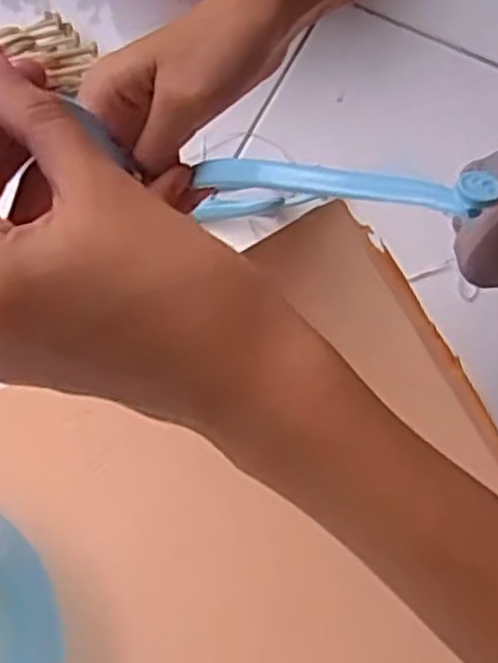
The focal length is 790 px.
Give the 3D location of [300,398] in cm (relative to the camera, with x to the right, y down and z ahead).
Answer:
(1.3, 1.6, 20.3)

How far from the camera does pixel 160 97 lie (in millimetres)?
288

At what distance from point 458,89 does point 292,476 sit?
1.675 ft

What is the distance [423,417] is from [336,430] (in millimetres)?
175

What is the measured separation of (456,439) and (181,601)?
0.134 meters

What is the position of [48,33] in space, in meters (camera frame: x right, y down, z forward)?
(-0.164, -0.243, 0.620)

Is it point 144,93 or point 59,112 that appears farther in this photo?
point 144,93

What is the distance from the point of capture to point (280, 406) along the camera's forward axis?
8.04 inches

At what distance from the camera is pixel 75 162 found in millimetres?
202

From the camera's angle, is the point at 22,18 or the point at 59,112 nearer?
the point at 59,112

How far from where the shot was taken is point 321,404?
0.203m

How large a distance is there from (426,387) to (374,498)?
167 millimetres

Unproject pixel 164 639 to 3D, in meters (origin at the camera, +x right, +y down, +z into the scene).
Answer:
(-0.033, 0.119, 0.342)

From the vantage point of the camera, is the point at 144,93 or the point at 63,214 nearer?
the point at 63,214

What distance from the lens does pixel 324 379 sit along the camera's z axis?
204mm

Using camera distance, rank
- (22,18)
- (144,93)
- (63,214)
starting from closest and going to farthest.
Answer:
(63,214), (144,93), (22,18)

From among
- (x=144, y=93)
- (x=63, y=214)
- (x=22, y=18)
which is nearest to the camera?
(x=63, y=214)

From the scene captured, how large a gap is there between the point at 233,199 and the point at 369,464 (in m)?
0.429

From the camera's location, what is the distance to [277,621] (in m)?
0.343

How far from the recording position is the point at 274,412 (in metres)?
0.205

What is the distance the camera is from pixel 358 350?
0.379 metres

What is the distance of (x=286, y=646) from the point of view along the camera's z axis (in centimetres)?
34.0

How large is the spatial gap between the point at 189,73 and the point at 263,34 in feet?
0.120
